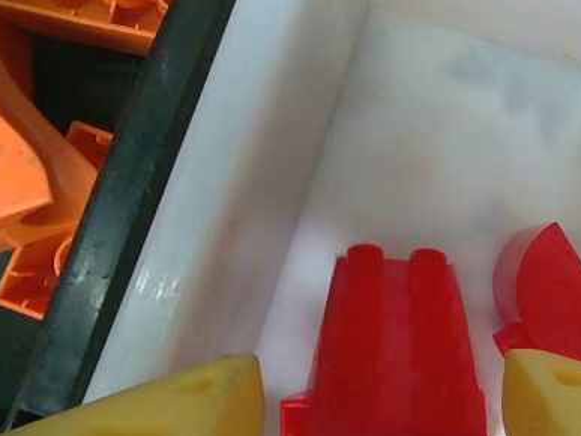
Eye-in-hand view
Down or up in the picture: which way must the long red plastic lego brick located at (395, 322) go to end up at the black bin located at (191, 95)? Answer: up
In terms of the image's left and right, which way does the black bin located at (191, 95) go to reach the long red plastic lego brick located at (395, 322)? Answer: right
